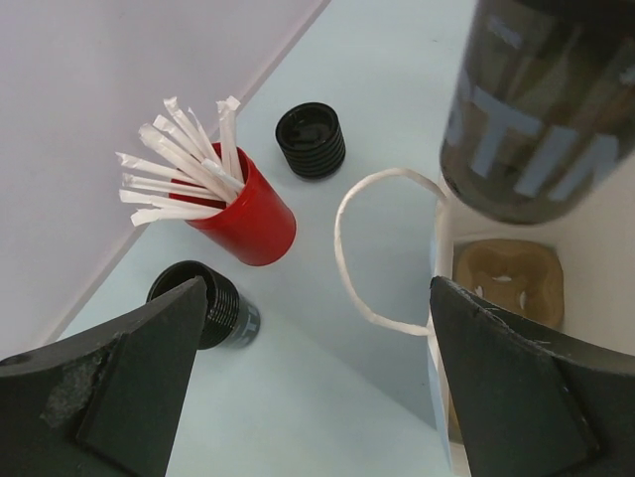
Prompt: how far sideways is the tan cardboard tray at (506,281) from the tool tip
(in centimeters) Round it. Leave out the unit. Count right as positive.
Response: +22

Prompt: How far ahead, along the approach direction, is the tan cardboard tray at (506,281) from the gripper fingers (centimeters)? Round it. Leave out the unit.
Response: 16

